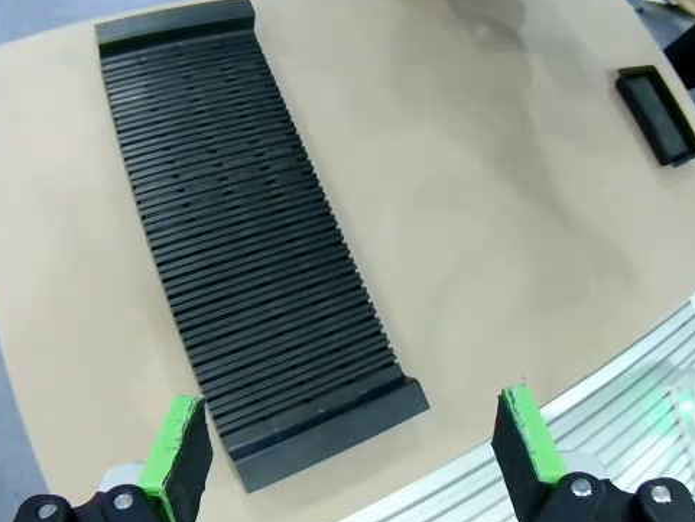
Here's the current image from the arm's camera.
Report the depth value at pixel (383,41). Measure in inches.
25.3 in.
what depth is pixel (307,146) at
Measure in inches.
It's about 21.8 in away.
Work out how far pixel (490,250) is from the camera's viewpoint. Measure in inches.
23.2 in, roughly.
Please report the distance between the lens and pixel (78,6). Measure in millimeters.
1499 mm.
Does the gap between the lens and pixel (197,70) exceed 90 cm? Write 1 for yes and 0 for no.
0
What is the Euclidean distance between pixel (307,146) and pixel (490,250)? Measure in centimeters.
It comes to 23.9 cm.
